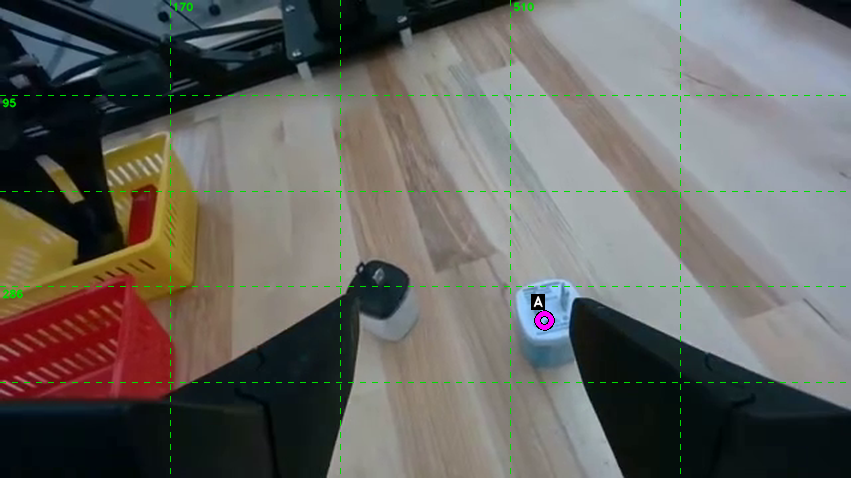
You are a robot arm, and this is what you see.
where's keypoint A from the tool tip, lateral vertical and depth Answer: Right by 1.7 inches, down by 1.9 inches, forward by 3.0 inches.
